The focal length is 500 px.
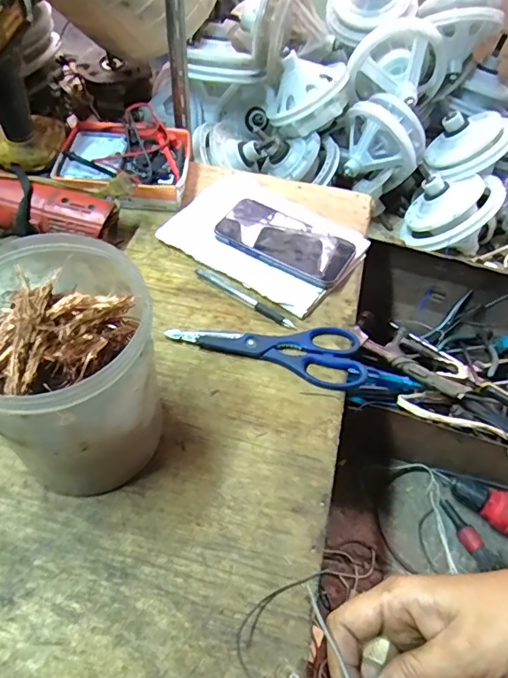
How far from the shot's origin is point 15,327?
1.119ft

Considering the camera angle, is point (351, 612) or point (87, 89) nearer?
point (351, 612)

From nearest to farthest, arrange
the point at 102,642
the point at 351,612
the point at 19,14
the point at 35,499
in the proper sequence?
the point at 351,612, the point at 102,642, the point at 35,499, the point at 19,14

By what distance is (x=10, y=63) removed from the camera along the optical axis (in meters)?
0.545

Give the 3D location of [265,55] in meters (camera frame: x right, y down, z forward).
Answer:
(0.019, -0.457, 0.809)

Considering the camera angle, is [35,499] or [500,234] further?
[500,234]

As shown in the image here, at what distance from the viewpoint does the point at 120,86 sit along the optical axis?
91.1 cm

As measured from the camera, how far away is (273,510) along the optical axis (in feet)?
1.423

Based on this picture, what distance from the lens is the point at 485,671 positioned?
24.9 centimetres

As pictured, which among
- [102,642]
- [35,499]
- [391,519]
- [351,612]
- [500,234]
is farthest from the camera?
[500,234]

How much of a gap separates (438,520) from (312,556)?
423mm

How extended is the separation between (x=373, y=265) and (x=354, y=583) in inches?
18.58

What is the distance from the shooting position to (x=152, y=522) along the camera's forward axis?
42.2 centimetres

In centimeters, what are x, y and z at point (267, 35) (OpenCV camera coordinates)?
(2.2, -47.6, 78.9)

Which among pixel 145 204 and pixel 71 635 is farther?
pixel 145 204

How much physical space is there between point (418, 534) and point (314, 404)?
381mm

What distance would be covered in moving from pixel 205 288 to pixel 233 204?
0.429ft

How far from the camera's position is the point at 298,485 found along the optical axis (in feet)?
1.467

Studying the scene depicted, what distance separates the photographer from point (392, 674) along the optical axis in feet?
0.870

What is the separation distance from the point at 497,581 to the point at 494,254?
68.3 cm

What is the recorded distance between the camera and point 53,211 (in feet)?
1.850

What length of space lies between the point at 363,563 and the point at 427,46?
2.621 ft

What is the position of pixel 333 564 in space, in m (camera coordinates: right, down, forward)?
(0.113, 0.322, 0.717)
